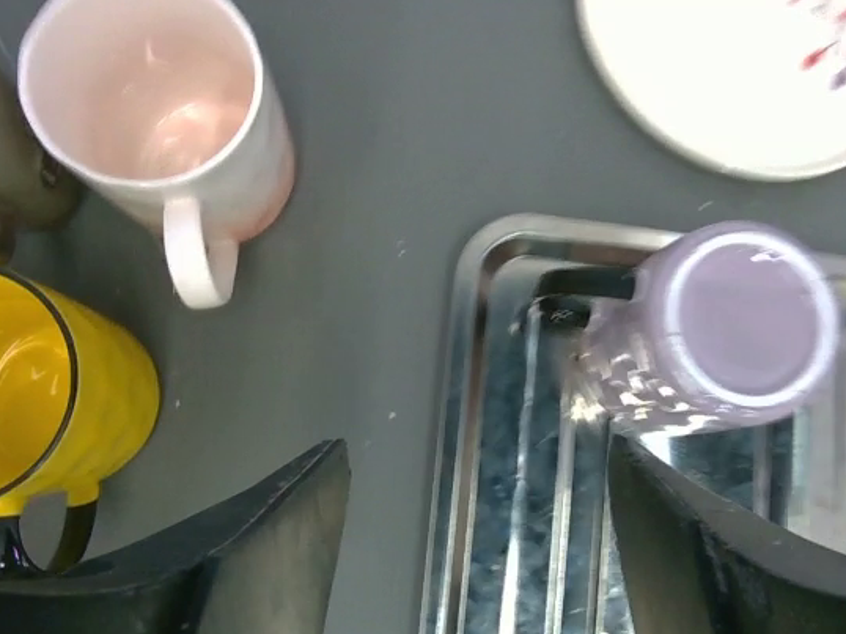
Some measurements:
From the camera's view, which way, right or left, would the handle located at (203, 265) need to slide to meet the gripper?
=> right
What sign is the mug located at (147, 92)'s horizontal offset from centre if leftward counts as positive, positive or negative?
=> positive
